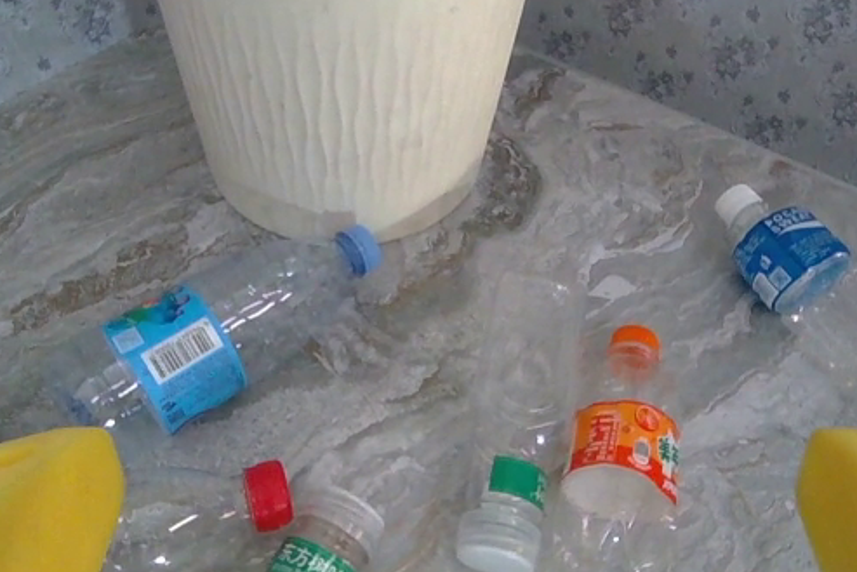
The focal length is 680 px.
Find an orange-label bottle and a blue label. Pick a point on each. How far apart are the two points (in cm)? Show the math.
Orange-label bottle: at (623, 435), depth ≈ 35.0 cm
Blue label: at (178, 359), depth ≈ 34.8 cm
Difference in the image plane ≈ 23.2 cm
Depth difference = 35.0 - 34.8 = 0.2 cm
Distance = sqrt(difference in the image plane^2 + depth difference^2) = sqrt(23.2^2 + 0.2^2) = 23.2 cm
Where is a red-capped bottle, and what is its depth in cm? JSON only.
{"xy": [268, 498], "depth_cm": 32.3}
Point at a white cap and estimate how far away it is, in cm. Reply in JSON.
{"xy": [737, 204], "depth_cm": 50.1}
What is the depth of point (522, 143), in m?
0.590
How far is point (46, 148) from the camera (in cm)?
53.2
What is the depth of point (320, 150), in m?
0.411
